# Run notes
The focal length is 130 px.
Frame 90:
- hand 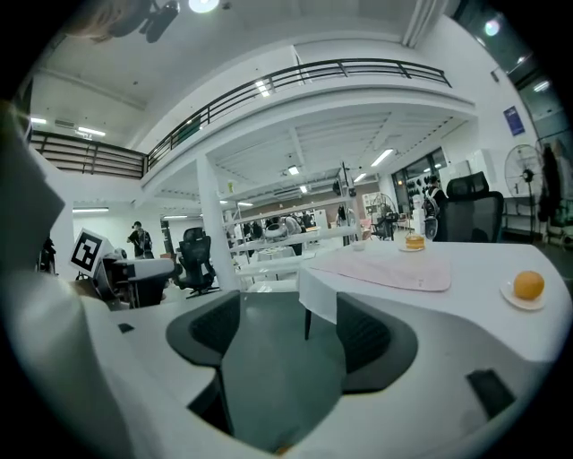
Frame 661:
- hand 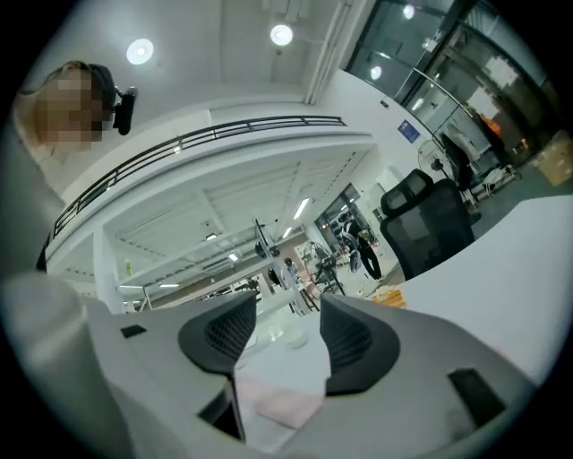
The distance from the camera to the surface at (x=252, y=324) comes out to 9.7 cm.
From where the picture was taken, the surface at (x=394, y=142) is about 232.3 cm away.
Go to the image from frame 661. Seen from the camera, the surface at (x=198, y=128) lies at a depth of 231.3 cm.
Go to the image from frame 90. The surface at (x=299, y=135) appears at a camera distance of 239.0 cm.
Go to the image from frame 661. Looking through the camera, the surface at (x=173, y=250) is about 287.8 cm away.
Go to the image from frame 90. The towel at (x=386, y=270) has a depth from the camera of 48.2 cm.
